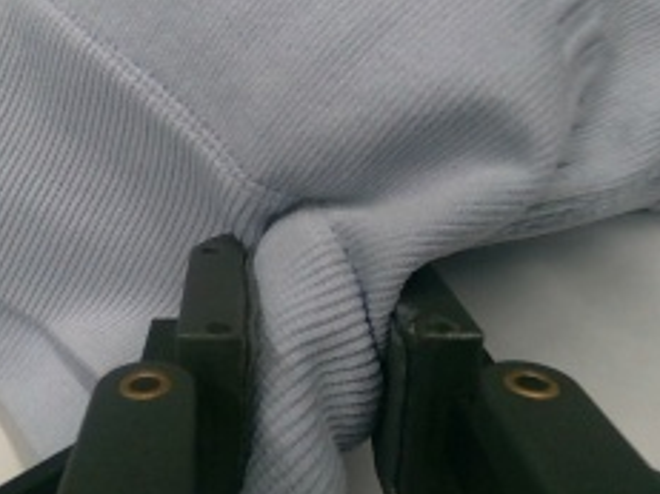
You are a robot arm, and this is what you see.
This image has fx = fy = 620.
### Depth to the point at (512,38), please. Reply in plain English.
The camera sees the point at (512,38) at a depth of 9 cm.

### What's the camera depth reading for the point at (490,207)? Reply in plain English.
From where the picture was taken, the point at (490,207) is about 9 cm away.

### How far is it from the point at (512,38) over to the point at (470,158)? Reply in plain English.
A string stretched from the point at (512,38) to the point at (470,158) would measure 2 cm.

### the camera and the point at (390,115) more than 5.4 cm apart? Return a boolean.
True

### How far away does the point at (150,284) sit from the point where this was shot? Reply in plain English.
The estimated depth of the point at (150,284) from the camera is 10 cm.

